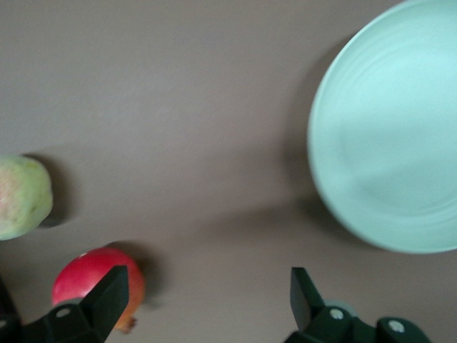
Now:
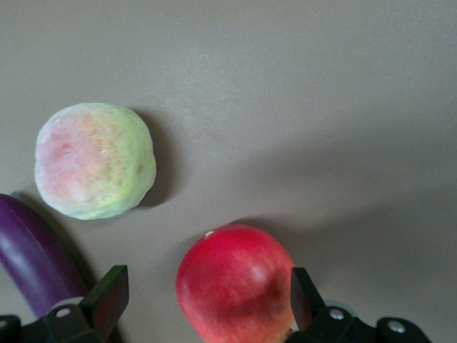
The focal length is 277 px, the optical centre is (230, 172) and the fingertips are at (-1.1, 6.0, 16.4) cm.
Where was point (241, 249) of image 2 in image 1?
[95, 270]
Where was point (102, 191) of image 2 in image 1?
[0, 226]
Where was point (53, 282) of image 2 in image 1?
out of view
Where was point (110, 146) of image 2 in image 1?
[8, 195]
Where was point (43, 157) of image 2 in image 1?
out of view
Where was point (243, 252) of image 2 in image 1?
[96, 272]
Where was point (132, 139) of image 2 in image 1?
[28, 188]
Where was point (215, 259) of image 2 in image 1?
[78, 275]
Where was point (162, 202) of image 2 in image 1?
[58, 224]
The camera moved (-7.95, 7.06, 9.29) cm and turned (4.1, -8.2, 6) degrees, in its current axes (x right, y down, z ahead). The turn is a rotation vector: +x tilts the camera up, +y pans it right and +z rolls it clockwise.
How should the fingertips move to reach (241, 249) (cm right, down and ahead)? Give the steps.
In image 1: (95, 270)
Lens distortion: small
Without the rotation = (95, 270) rotated by (-4.1, 8.2, -6) degrees = (149, 298)
Shift in x = 149 - 241 = -92 px
Pixels from centre = 149 - 230 = -81 px
Depth = (focal length * move right - pixels from centre * move ahead) / shift = (277 * (-7.95) - (-81) * 9.29) / (-92) = (-2202.15 - (-752.49)) / (-92) = -1449.66 / (-92) = 15.8 cm
Right of the camera = (x - centre x) * depth / focal length = (241 - 230) * 15.8 / 277 = 0.6 cm
Down from the camera = (y - centre y) * depth / focal length = (249 - 172) * 15.8 / 277 = 4.4 cm
Offset = (right, down, depth) - fingertips = (0.6, 4.4, 15.8) - (-1.1, 6.0, 16.4) = (1.7, -1.6, -0.6) cm
Would the fingertips close on that exact spot? maybe
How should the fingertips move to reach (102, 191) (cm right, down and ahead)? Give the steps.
In image 1: (0, 226)
Lens distortion: small
Without the rotation = (0, 226) rotated by (-4.1, 8.2, -6) degrees = (64, 261)
Shift in y = 261 - 191 = 70 px
Pixels from centre = 261 - 172 = 89 px
Depth = (focal length * move down - pixels from centre * move ahead) / shift = (277 * 7.06 - 89 * 9.29) / 70 = (1955.62 - 826.81) / 70 = 1128.81 / 70 = 16.1 cm
Right of the camera = (x - centre x) * depth / focal length = (102 - 230) * 16.1 / 277 = -7.4 cm
Down from the camera = (y - centre y) * depth / focal length = (191 - 172) * 16.1 / 277 = 1.1 cm
Offset = (right, down, depth) - fingertips = (-7.4, 1.1, 16.1) - (-1.1, 6.0, 16.4) = (-6.3, -4.9, -0.3) cm
Would the fingertips close on that exact spot? no
